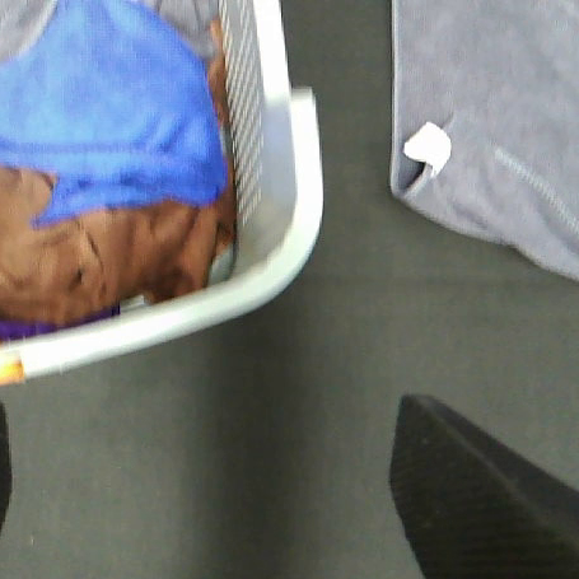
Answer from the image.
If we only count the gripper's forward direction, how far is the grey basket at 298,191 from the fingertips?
About 130 mm.
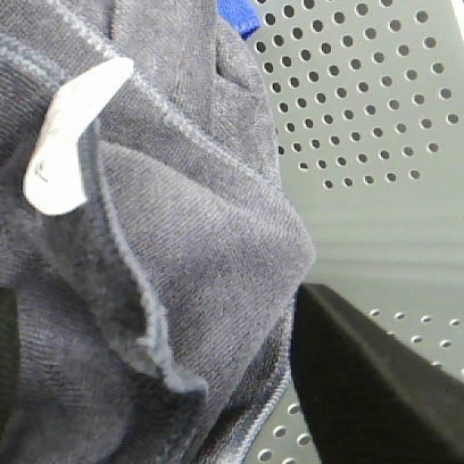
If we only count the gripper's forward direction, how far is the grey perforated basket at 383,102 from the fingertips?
About 129 mm.
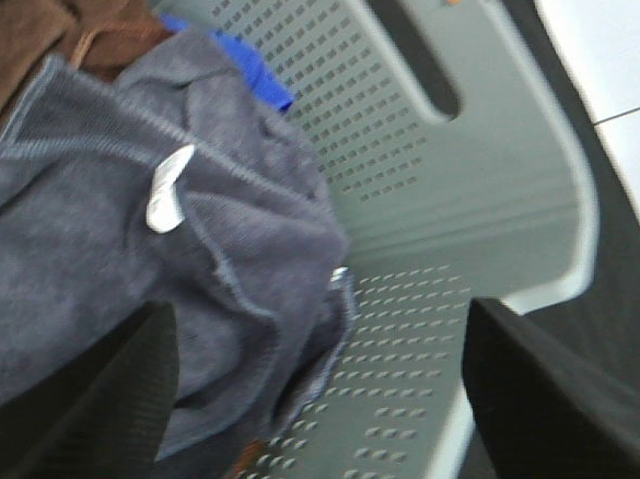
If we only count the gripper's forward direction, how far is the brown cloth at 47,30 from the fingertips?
About 145 mm.
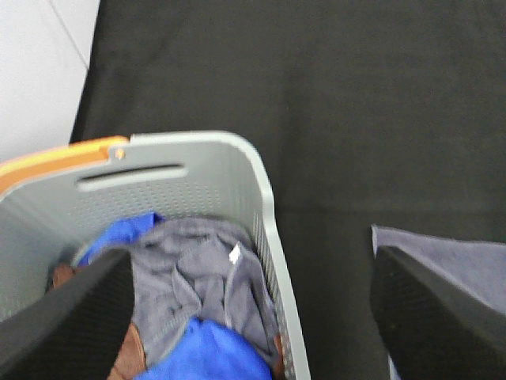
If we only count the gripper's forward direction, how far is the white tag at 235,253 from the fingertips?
About 286 mm.
